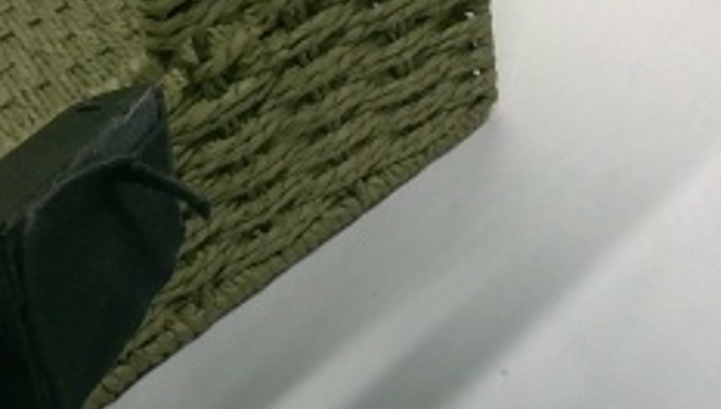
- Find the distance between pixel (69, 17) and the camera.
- Around 290 millimetres
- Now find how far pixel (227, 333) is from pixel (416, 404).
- Around 53 millimetres
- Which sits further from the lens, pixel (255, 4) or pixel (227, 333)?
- Pixel (227, 333)
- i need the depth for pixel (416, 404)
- Around 156 millimetres
